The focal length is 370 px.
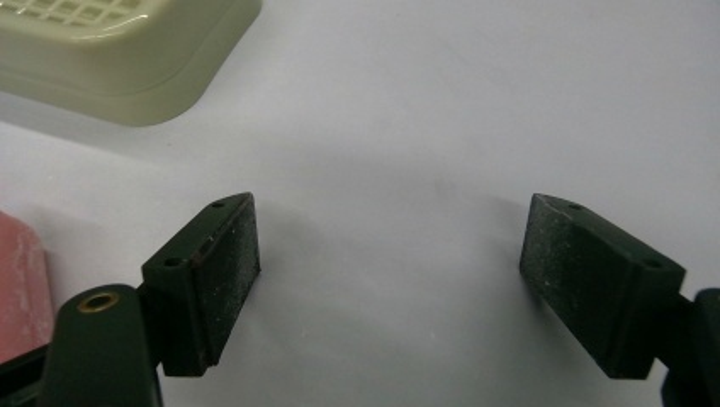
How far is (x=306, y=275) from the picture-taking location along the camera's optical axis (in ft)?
0.338

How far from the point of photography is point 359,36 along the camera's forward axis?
0.484 feet

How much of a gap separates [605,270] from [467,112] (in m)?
0.078

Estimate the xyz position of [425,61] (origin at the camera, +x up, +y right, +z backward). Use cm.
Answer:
(5.4, 2.5, -14.1)

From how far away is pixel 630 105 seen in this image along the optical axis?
0.133 metres

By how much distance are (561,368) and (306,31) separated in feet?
0.474

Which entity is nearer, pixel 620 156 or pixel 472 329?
pixel 472 329

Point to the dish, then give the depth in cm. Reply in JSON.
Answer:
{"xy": [128, 58], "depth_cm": 10.6}

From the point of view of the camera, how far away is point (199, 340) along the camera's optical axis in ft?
0.210

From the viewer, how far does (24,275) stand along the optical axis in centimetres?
9.7

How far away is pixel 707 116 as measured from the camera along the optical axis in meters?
0.131

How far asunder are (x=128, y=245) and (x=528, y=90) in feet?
0.471

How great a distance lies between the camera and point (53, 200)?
0.370 feet

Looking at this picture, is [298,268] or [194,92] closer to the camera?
[298,268]

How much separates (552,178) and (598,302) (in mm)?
60

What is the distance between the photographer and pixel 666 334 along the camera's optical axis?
62mm

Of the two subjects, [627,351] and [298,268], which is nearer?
[627,351]

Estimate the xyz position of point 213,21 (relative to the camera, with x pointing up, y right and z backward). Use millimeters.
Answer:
(64, -51, -128)
